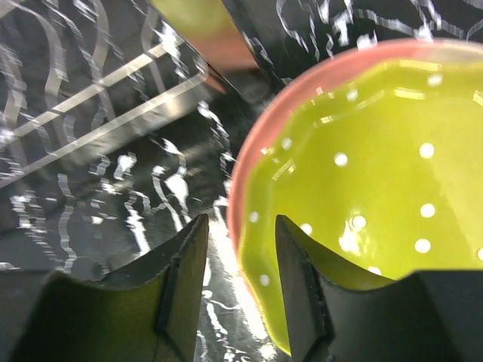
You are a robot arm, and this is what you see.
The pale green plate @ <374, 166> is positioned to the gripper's right.
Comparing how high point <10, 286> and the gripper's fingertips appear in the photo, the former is lower.
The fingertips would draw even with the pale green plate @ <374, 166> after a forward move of 3.9 cm.
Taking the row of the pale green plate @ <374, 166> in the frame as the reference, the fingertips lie below it.
